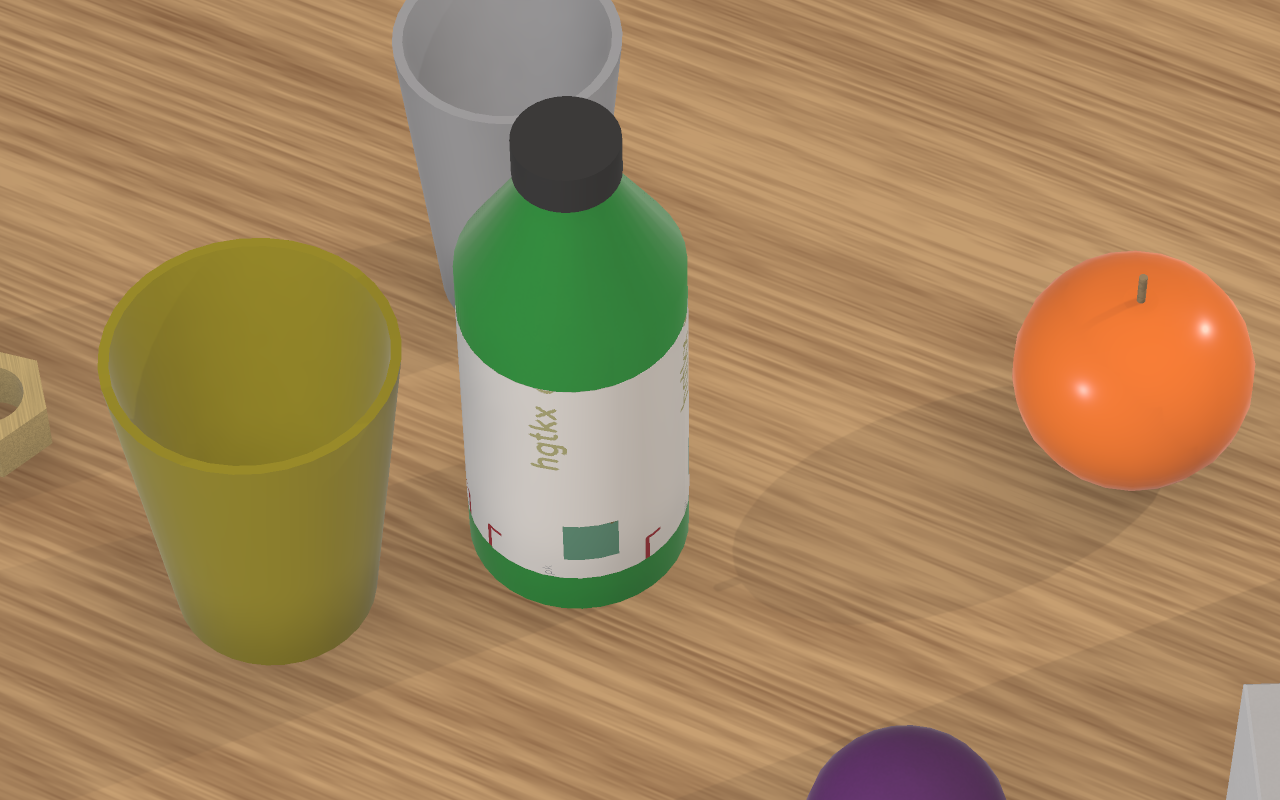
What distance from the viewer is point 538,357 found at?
130.6 cm

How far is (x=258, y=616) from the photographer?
1359mm

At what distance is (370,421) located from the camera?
4.275 feet

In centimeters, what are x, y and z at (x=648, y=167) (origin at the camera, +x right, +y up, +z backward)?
(0.3, 7.2, -149.9)

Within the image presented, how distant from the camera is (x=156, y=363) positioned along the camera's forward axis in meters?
1.353

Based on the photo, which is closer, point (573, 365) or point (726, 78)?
point (573, 365)

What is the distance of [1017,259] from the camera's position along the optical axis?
1.474 meters

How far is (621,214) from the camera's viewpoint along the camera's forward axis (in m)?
1.296

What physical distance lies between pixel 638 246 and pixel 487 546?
0.433 feet

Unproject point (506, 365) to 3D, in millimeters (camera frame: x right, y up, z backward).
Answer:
(-36, 9, -1315)

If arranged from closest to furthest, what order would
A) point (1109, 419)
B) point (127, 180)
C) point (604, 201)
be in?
point (604, 201) < point (1109, 419) < point (127, 180)

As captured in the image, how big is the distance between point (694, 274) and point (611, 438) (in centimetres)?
14.8

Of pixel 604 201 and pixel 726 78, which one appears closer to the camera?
pixel 604 201

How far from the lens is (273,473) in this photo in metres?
1.294

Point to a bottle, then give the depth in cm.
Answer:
[573, 367], 130.7 cm

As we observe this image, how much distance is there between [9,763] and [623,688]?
0.175 metres

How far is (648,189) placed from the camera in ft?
4.899

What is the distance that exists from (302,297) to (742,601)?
0.516ft
